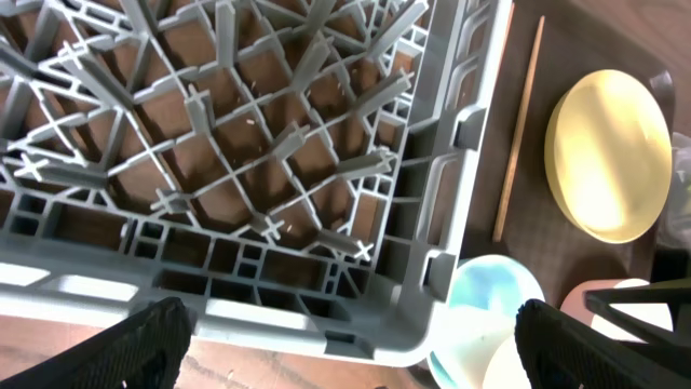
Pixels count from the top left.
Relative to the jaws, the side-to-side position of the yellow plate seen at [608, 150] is 296 millimetres to the right.
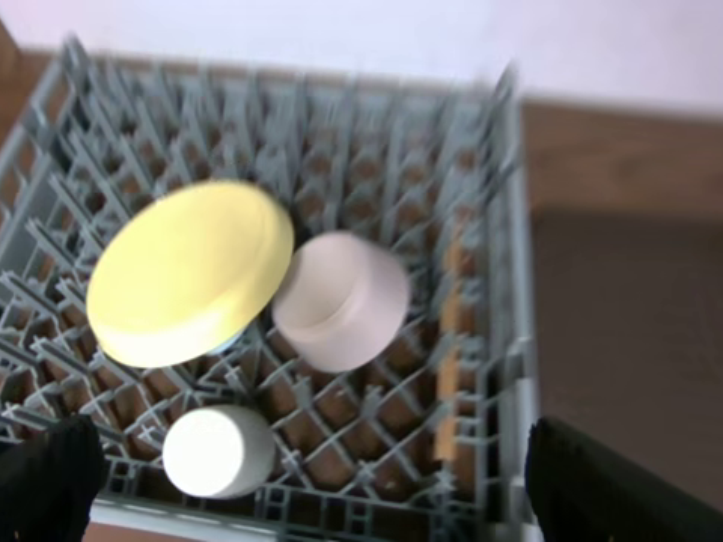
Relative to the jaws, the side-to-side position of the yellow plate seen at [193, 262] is 87 millimetres to the left.
